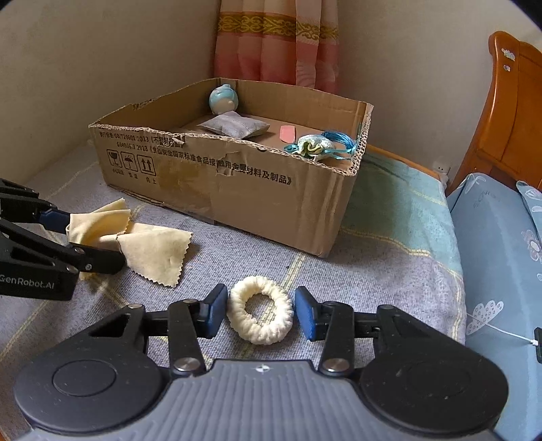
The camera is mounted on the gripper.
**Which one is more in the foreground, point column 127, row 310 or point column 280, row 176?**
point column 127, row 310

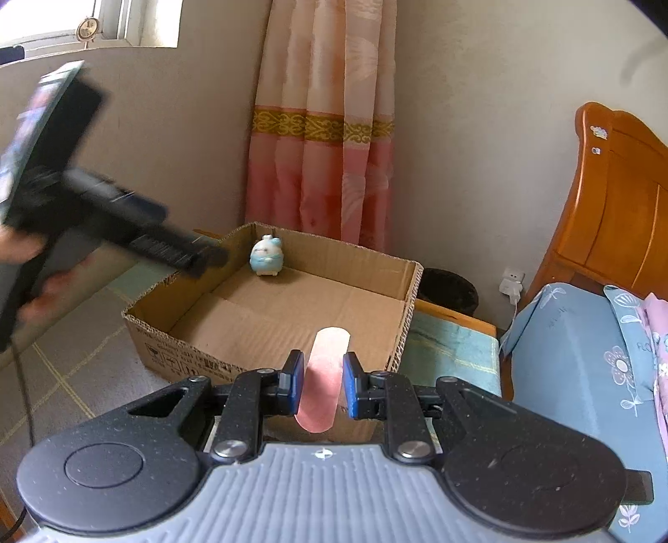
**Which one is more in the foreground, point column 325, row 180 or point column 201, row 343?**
point column 201, row 343

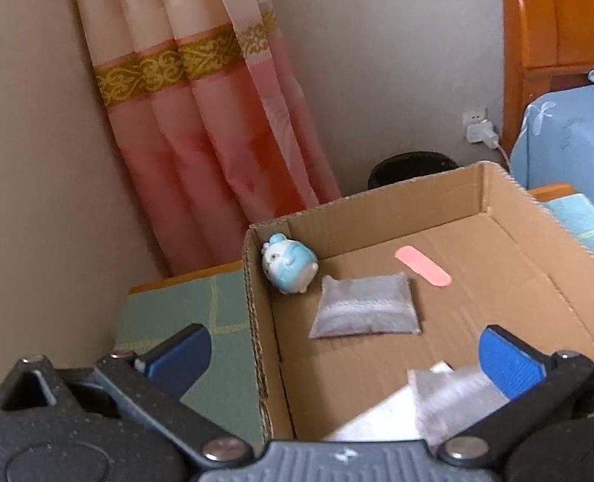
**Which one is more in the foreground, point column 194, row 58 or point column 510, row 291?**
point column 510, row 291

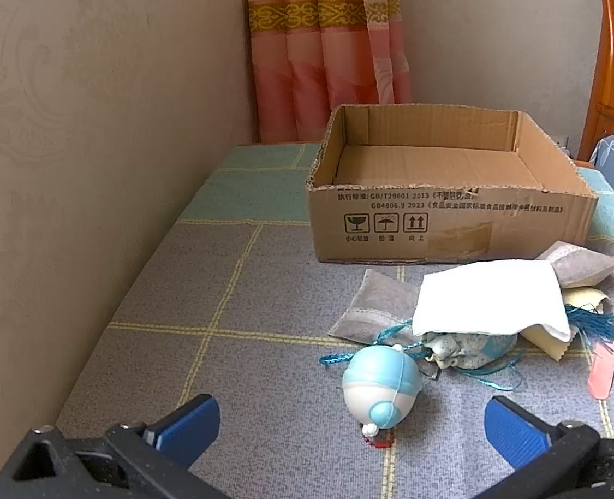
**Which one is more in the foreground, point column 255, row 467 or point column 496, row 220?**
point column 255, row 467

